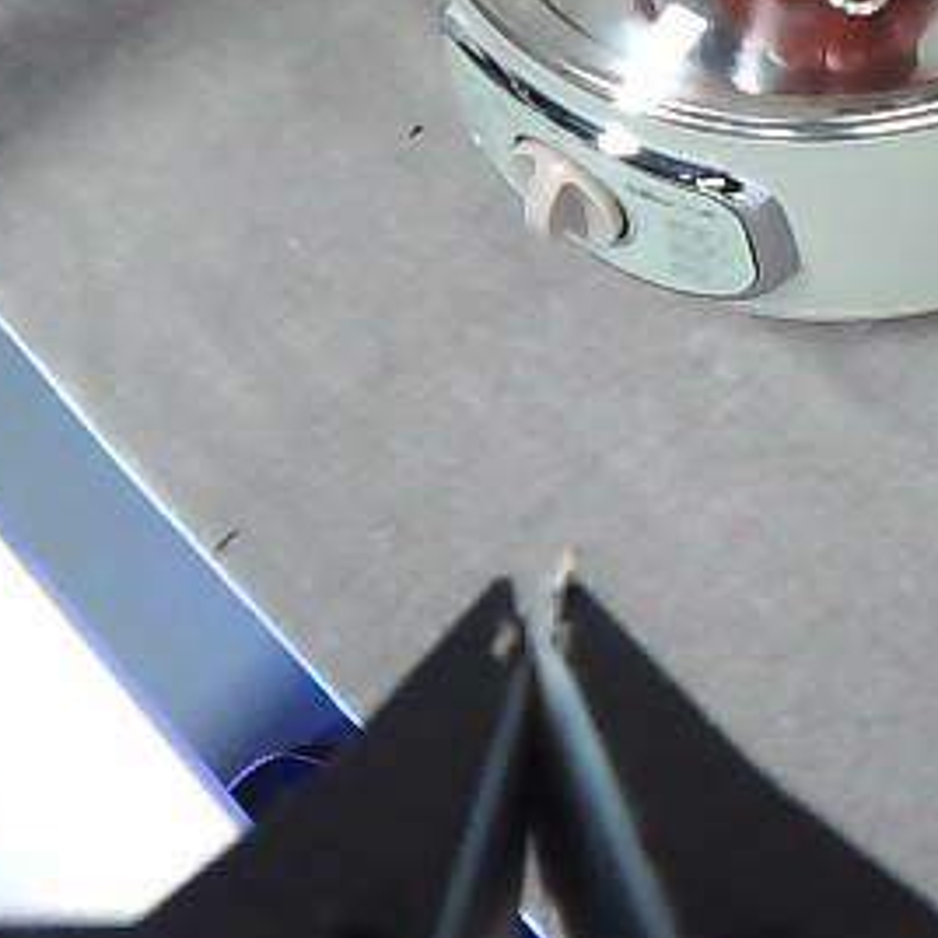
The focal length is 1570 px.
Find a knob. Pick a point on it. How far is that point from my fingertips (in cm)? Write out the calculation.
Where the fingertips would meet: pixel (533, 617), depth ≈ 13.4 cm
Knob: pixel (565, 204), depth ≈ 43.7 cm
Forward = object depth − fingertip depth = 43.7 − 13.4 = 30.3 cm
Right of the fingertips ≈ 0.8 cm
Down from the fingertips ≈ -5.6 cm
Distance = √(forward² + right² + down²) = √(30.3² + 0.8² + (-5.6)²) = 30.8 cm
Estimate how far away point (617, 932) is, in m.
0.090
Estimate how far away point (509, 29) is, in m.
0.412
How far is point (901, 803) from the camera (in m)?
0.443
